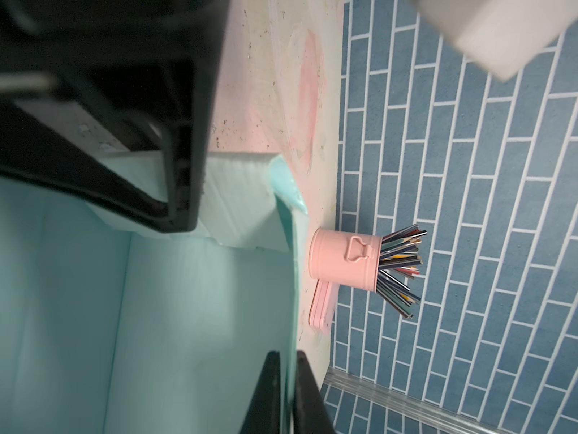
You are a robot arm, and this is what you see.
Question: Work out how far point (574, 64) is from the camera's viewpoint.
Answer: 40.7 centimeters

Question: Find the distance between point (142, 195) and the camera.
Answer: 7.8 centimeters

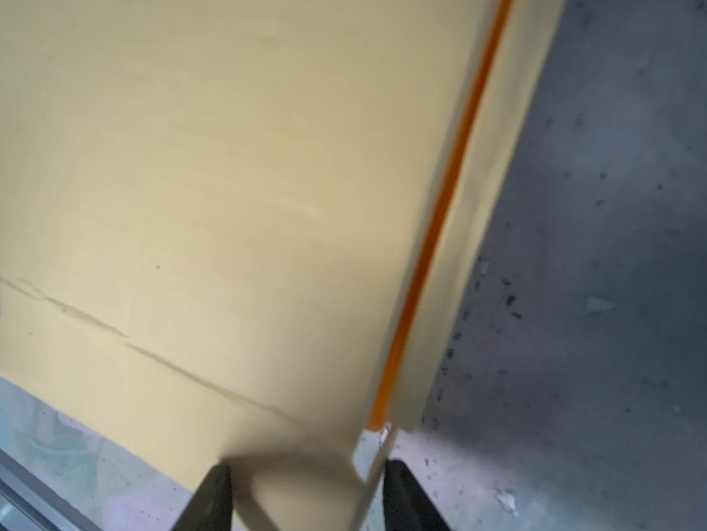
Question: Work out how far point (110, 269) is from the camera's viewpoint.
Answer: 8.9 centimeters

Question: Find the distance between point (578, 374) and the camera.
Answer: 11.6 centimeters

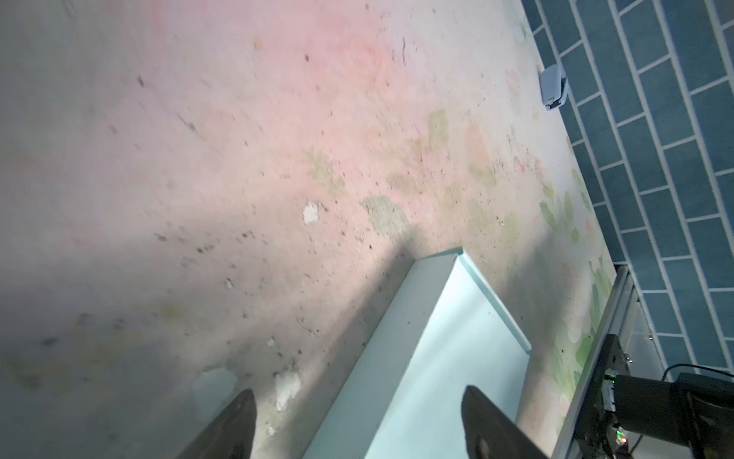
Question: Work out how far point (191, 400) is from the camera's viewpoint.
Answer: 11.7 centimeters

Question: Find the distance between point (395, 274) and the camera.
Answer: 19.4 centimeters

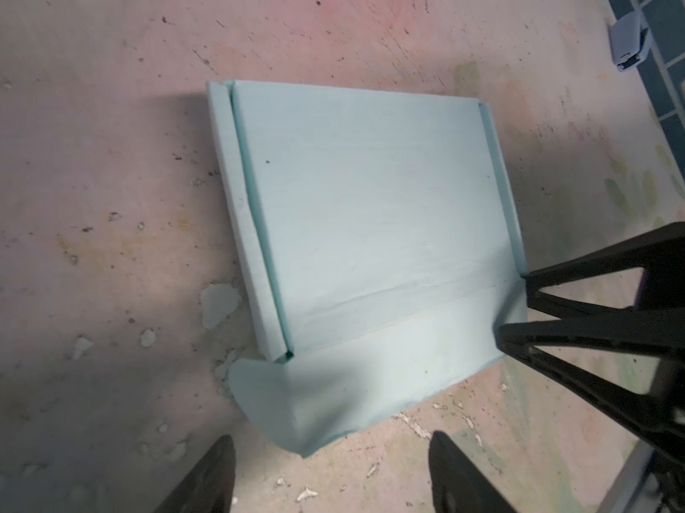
Question: Work out how far point (247, 317) is from the camera's viewpoint.
Answer: 14.1 centimeters

Question: Find the distance between point (650, 161) and the camera.
Answer: 40.0 centimeters

